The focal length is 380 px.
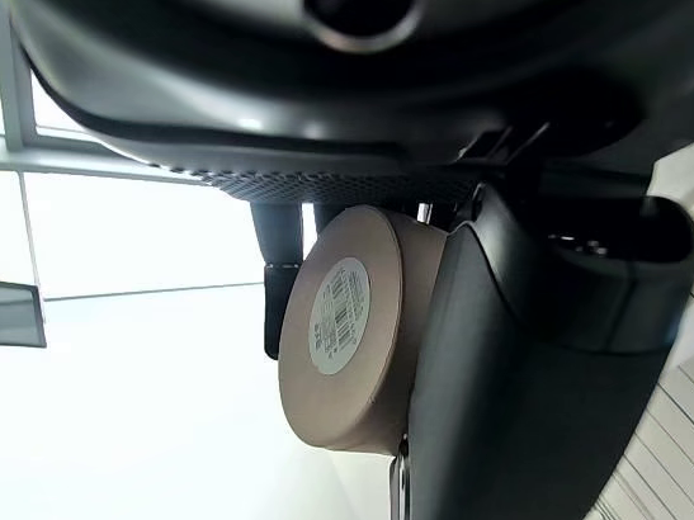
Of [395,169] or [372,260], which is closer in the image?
[395,169]

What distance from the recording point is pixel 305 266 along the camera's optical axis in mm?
130

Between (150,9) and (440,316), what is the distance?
63 millimetres

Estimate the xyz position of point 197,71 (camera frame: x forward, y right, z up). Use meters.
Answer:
(0.054, -0.020, 0.025)

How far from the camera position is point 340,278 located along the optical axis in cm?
11.0

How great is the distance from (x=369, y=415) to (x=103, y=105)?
0.080 m

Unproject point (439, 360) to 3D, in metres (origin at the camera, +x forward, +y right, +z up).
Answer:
(0.072, 0.018, -0.019)

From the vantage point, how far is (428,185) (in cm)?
8.7

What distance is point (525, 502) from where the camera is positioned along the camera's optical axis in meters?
0.066

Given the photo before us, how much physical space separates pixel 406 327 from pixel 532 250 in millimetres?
42

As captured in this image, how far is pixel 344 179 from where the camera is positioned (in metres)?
0.084

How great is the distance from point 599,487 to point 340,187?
0.263ft

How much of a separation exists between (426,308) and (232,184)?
5.3cm

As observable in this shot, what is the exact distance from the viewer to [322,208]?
0.411 ft

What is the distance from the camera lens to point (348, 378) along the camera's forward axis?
0.097m

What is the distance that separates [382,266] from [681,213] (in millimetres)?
60

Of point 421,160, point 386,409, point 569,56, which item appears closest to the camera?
point 569,56

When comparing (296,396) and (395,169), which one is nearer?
(395,169)

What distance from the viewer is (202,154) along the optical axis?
0.067m

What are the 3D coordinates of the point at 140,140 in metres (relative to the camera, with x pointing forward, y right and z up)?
(0.065, -0.033, 0.019)

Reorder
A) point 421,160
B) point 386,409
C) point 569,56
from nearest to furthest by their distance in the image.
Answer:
point 569,56 < point 421,160 < point 386,409

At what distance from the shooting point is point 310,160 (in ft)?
0.223

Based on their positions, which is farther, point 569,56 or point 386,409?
point 386,409
